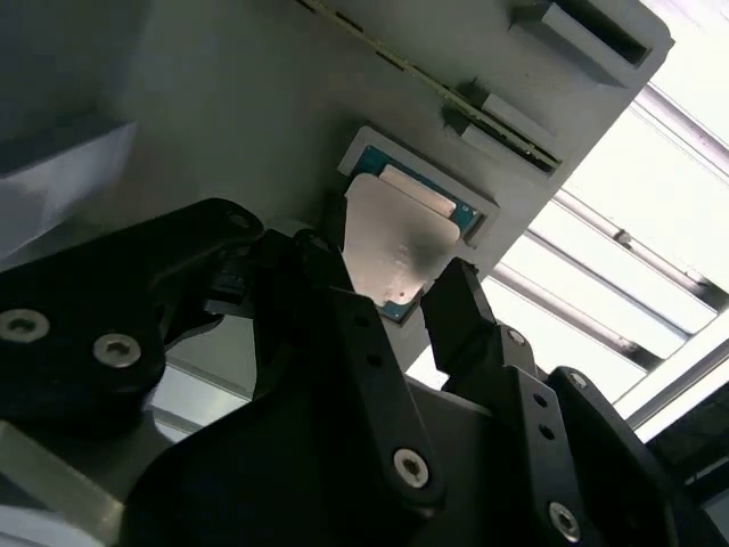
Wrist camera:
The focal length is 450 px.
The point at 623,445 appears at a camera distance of 3.6 inches.
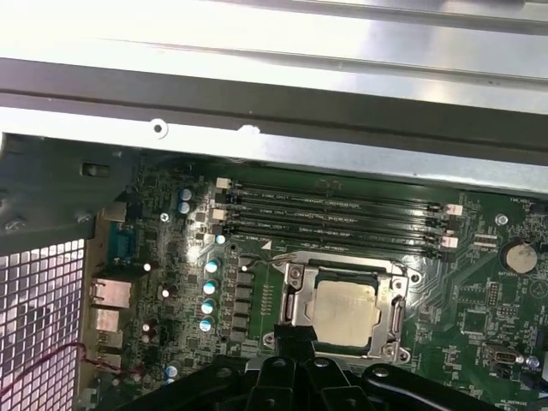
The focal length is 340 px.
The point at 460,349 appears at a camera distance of 9.3 inches.
